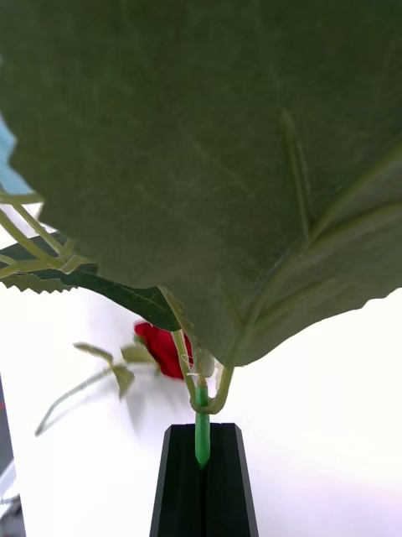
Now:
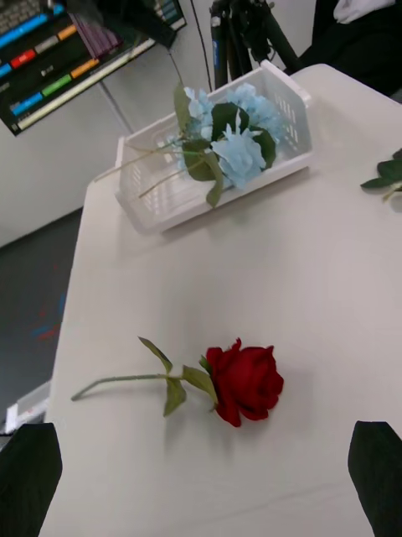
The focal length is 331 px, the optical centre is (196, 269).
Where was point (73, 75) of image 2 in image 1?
out of view
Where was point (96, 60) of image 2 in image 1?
out of view
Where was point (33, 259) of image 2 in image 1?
out of view
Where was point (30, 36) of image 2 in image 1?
out of view
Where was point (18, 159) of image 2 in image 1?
out of view
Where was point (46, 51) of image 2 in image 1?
out of view
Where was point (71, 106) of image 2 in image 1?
out of view
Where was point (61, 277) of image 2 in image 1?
out of view
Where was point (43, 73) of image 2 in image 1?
out of view
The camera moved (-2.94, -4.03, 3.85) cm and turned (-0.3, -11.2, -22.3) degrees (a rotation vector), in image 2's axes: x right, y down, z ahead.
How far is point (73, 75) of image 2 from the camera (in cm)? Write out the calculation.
Same point in image 1: out of view, so can't triangulate
Depth by eye ≈ 154.1 cm
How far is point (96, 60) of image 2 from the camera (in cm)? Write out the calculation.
Same point in image 1: out of view, so can't triangulate
Depth by eye ≈ 155.4 cm
